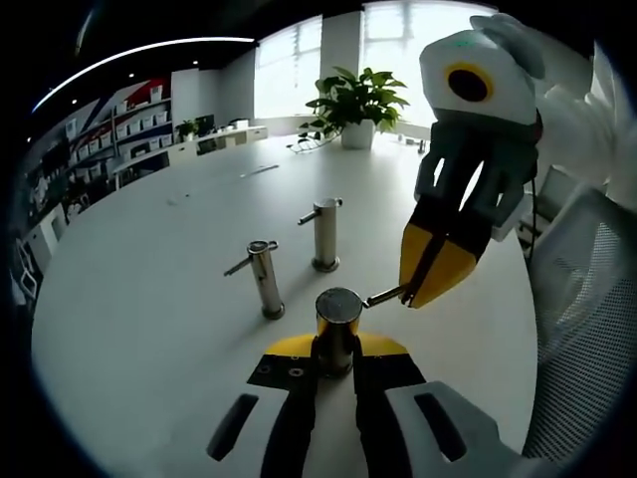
The camera is separated from the surface at [338, 295] by 0.092 m.
The camera is separated from the surface at [187, 380] by 0.096 m.
A string stretched from the surface at [338, 295] to the surface at [406, 130] would measure 2.614 m.
The scene depth at the surface at [241, 102] is 3.487 m.
The surface at [191, 300] and the surface at [333, 419] sit about 0.153 m from each other.
Between the surface at [333, 419] and the surface at [191, 300], the one closer to the camera is the surface at [333, 419].
Straight-line distance, the surface at [187, 380] to the surface at [167, 173]: 0.786 m.
